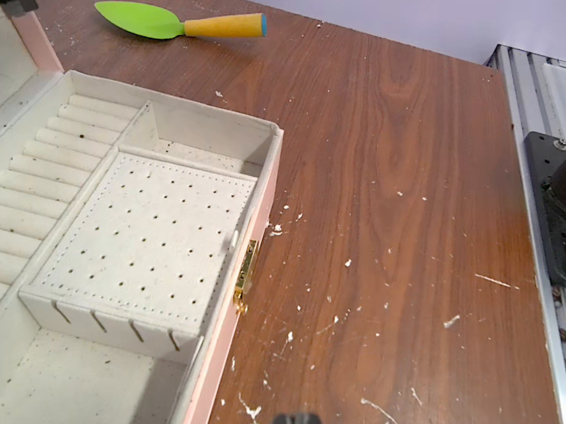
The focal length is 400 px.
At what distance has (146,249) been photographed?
239 mm

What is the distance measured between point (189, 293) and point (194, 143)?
140mm

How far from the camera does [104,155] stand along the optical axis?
279 mm

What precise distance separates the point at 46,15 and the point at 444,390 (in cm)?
58.4

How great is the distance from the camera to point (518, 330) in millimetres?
319

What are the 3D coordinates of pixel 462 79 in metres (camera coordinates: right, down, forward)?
(0.241, -0.167, 0.524)

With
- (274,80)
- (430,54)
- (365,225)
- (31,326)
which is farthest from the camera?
(430,54)

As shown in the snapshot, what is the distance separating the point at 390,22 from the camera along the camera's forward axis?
2.008 feet

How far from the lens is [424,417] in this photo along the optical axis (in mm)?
273

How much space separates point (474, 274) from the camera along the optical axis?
13.55 inches

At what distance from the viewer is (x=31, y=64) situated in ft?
0.97

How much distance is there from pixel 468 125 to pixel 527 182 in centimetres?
9.1

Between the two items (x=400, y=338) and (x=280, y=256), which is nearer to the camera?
(x=400, y=338)

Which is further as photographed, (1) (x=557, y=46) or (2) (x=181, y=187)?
(1) (x=557, y=46)

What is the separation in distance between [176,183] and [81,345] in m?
0.11

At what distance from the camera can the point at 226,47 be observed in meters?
0.50

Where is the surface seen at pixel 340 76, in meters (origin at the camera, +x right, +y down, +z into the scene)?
(0.073, -0.160, 0.493)

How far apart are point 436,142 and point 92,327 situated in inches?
14.82

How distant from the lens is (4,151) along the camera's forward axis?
0.858 ft

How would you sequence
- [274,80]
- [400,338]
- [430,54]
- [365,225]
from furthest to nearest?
[430,54] > [274,80] > [365,225] > [400,338]

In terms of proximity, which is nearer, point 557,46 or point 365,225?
point 365,225

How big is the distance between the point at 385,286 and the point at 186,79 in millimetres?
304

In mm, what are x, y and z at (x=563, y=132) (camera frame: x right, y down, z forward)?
(342, -92, 478)
